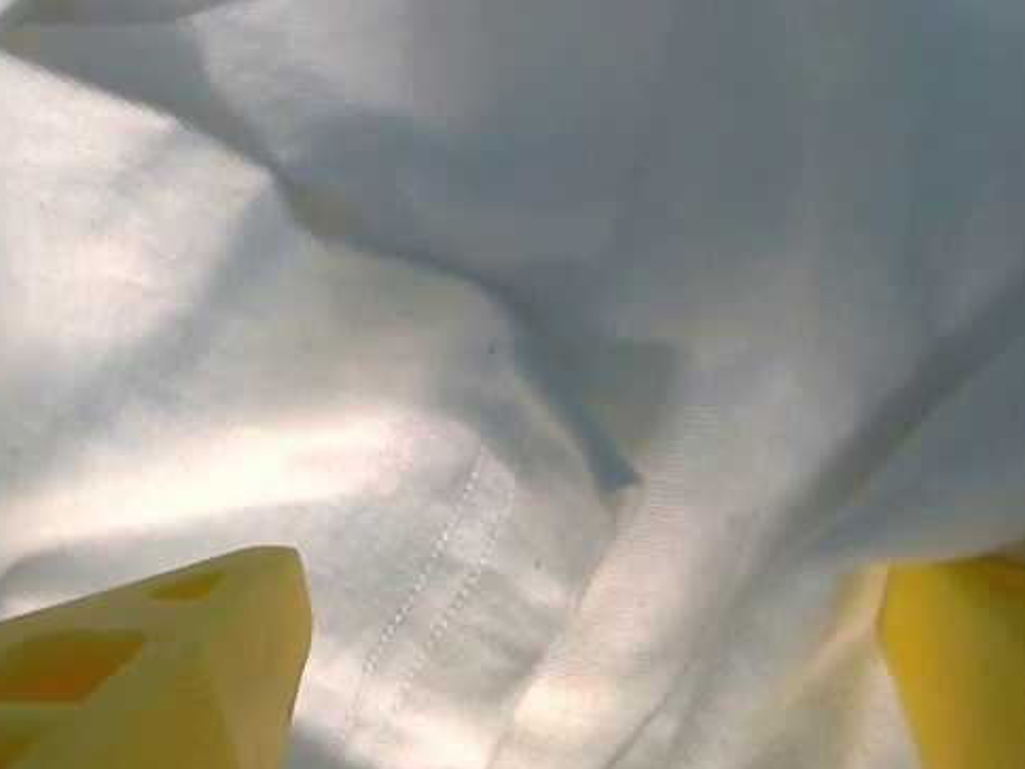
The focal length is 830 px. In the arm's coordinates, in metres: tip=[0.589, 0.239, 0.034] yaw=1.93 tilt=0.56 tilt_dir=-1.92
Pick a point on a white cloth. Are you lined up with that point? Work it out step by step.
White cloth: at (608, 204)
Going straight down, the gripper lands at: (650, 532)
Error right in the picture ~ -0.005 m
Error up in the picture ~ 0.043 m
Picture right, in the arm's axes = (cos(yaw), sin(yaw)) = (cos(1.93), sin(1.93)) = (-0.352, 0.936)
Picture up, in the arm's axes = (-sin(yaw), cos(yaw)) = (-0.936, -0.352)
Move = error right * picture right + error up * picture up = -0.005 * (-0.352, 0.936) + 0.043 * (-0.936, -0.352) = (-0.038, -0.020) m
Target = tip + move = (0.589, 0.239) + (-0.038, -0.020) = (0.551, 0.219) m
Length of the move = sqrt((-0.038)**2 + (-0.020)**2) = 0.043 m
Lined up (within 0.02 m)? 0.043 >= 0.02, so no
